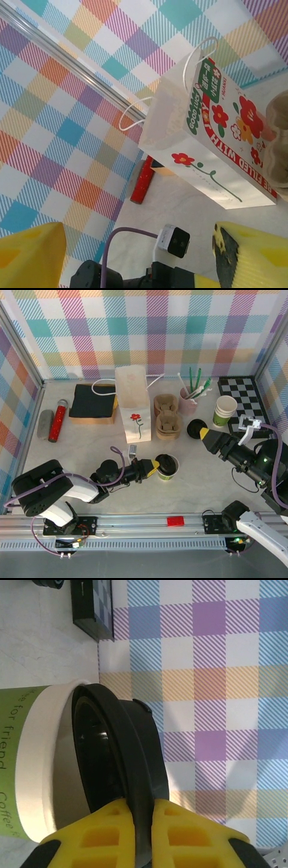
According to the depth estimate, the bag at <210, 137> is 380mm from the camera.
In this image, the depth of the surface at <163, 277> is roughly 327mm.
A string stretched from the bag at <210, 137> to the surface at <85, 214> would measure 643mm.
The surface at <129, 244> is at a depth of 728mm.
